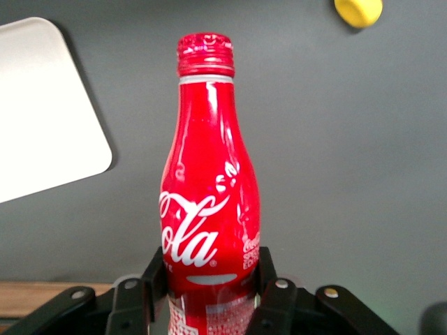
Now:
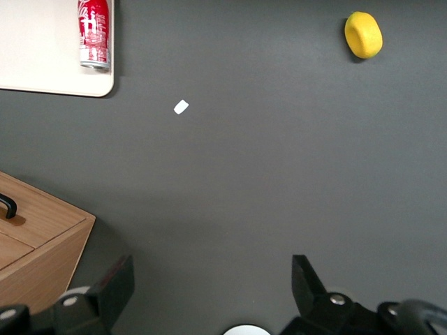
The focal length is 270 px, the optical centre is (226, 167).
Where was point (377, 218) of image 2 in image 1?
[421, 178]
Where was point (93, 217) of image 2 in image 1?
hidden
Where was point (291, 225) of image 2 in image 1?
[341, 217]
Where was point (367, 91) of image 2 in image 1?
[375, 58]
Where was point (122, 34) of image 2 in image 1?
[99, 96]
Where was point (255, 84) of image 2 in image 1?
[260, 94]
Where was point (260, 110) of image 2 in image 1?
[274, 119]
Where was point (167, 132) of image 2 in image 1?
hidden
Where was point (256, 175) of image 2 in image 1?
[292, 184]
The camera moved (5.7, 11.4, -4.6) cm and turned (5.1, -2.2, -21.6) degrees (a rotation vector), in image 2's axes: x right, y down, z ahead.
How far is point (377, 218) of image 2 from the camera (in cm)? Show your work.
Match in image 1: (421, 178)
Lens distortion: small
Corrected for the turn = (421, 178) rotated by (-5.1, 2.2, 21.6) degrees = (418, 279)
Shift in y = 279 - 218 = 61 px
Pixels from centre = 279 - 167 = 112 px
Depth = (focal length * move down - pixels from centre * move ahead) / shift = (270 * 11.4 - 112 * (-4.6)) / 61 = (3078 - (-515.2)) / 61 = 3593.2 / 61 = 58.9 cm
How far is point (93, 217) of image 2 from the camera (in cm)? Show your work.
Match in image 1: hidden, so can't triangulate
Estimated depth ~ 59.2 cm
